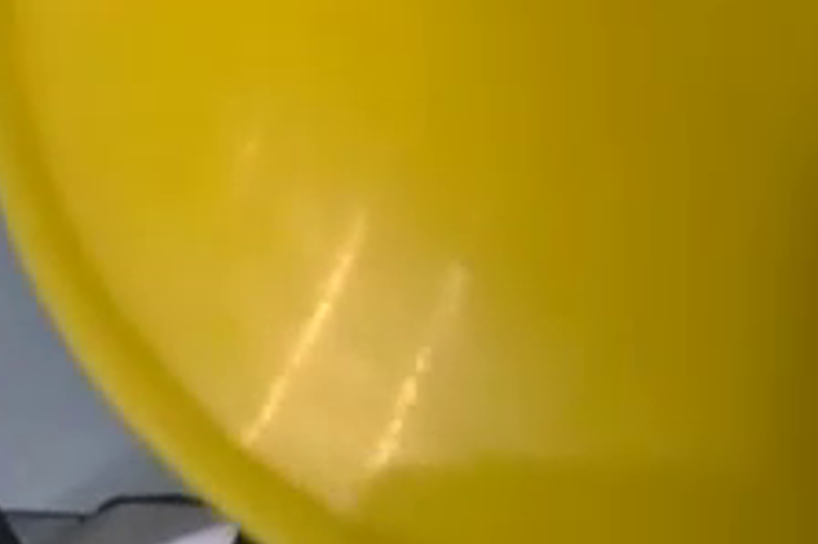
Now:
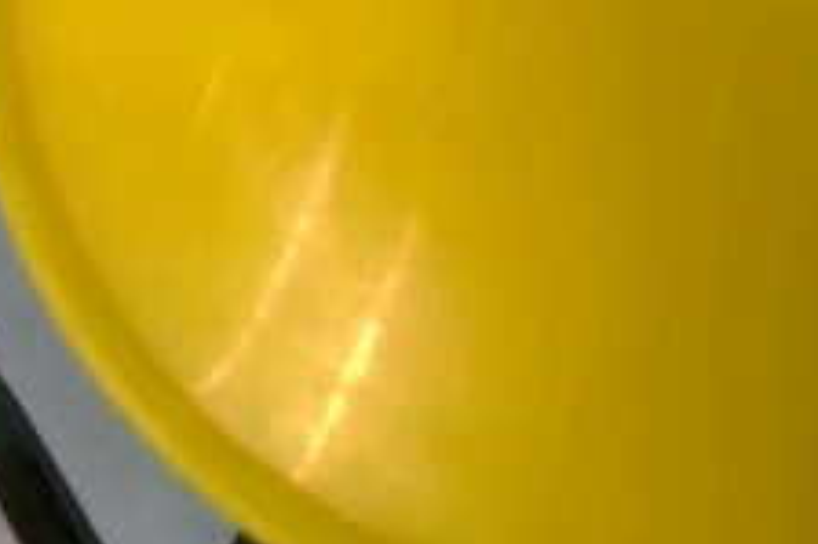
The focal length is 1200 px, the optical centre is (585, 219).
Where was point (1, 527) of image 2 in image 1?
out of view
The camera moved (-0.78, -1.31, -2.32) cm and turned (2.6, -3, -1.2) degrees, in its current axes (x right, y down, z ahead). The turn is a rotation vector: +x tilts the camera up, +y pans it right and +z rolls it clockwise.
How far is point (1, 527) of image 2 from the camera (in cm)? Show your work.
Same point in image 1: out of view, so can't triangulate
Depth ≈ 41.6 cm
